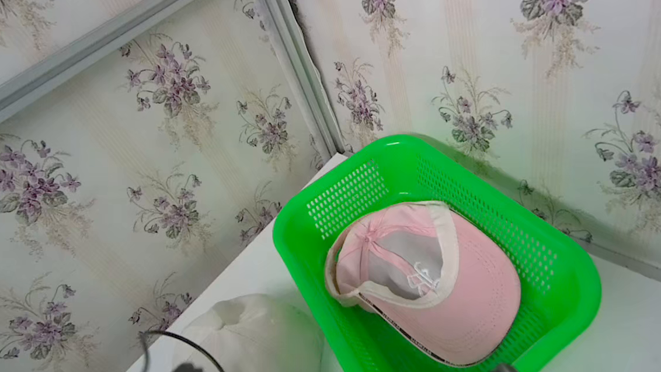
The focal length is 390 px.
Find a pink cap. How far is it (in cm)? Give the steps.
Position in the image: (416, 266)
Endpoints: (348, 227), (512, 324)
Apparent size = sqrt((512 - 348)**2 + (324 - 227)**2) = 191 px
Physical size ~ 24.6 cm
Distance from the camera = focal length * physical size / apparent size = 390 * 24.6 / 191 = 50.2 cm
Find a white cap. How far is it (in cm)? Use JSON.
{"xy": [264, 341], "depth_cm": 44.3}
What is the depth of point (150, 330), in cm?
68.5
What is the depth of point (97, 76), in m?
0.544
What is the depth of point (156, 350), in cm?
61.8
